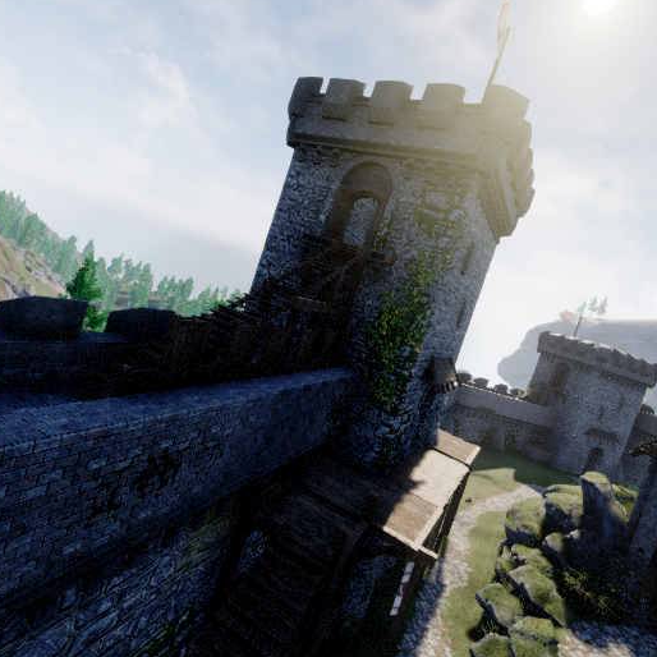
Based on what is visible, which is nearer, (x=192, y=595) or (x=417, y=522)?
(x=192, y=595)

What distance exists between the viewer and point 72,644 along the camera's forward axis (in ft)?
28.0

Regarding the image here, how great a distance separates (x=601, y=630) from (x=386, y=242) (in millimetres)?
19568

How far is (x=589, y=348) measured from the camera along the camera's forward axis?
180ft

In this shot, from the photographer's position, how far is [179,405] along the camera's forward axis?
27.9ft

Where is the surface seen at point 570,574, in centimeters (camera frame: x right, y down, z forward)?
(1231, 1241, 2119)

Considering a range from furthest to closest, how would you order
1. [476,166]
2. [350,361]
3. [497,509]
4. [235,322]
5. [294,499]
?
[497,509]
[350,361]
[476,166]
[294,499]
[235,322]

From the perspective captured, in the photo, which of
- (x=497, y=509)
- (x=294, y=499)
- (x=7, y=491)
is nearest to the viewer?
(x=7, y=491)

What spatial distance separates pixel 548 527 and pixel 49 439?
27141mm

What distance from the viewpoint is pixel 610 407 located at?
181 feet

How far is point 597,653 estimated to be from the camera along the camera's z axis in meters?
17.2

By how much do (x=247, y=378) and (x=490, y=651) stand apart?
15561 mm

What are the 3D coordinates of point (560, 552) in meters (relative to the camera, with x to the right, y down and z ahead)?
(12.29, 11.80, 22.05)

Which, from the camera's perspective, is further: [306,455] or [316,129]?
[316,129]

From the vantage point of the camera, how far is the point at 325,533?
13009 millimetres

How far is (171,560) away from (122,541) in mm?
3423

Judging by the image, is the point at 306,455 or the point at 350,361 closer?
the point at 306,455

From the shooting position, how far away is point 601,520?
22272 mm

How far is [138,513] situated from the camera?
8182mm

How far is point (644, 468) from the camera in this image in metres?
58.4

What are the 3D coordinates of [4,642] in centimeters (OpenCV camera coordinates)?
(-536, 517, 706)

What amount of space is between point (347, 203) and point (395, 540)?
1469 cm

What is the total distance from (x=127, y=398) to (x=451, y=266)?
14.2 metres
